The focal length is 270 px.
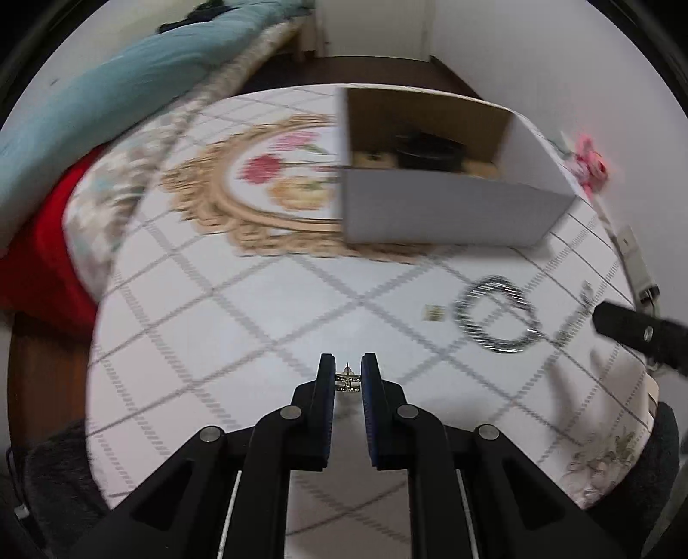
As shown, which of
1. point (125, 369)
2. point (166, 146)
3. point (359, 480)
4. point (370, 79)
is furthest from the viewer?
point (370, 79)

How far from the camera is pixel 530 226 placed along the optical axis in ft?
0.537

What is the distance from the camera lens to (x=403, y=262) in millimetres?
186

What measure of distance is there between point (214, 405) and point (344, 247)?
143mm

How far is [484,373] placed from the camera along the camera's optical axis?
15.2 centimetres

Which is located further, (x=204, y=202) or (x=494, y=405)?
(x=204, y=202)

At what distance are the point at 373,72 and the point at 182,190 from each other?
1804 mm

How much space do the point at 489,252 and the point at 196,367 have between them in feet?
0.776

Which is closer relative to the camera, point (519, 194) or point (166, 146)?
point (519, 194)

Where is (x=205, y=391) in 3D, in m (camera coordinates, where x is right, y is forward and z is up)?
(-0.093, 0.148, -0.065)

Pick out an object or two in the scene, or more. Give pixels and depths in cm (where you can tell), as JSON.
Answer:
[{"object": "open cardboard box", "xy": [430, 211], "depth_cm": 15.7}, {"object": "table", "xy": [194, 344], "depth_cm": 16.1}, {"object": "small gold ring", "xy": [347, 383]}, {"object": "looped silver chain", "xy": [497, 314]}]

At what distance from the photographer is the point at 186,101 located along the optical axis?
327mm

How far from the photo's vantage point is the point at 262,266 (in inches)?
7.28

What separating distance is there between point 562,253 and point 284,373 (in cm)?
26.7

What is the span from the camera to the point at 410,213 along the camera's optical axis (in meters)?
0.159

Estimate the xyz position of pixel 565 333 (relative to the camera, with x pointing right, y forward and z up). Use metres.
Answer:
(0.182, 0.161, -0.035)

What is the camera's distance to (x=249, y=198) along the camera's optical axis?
0.214 m

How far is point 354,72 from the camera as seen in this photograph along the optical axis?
51.52 inches
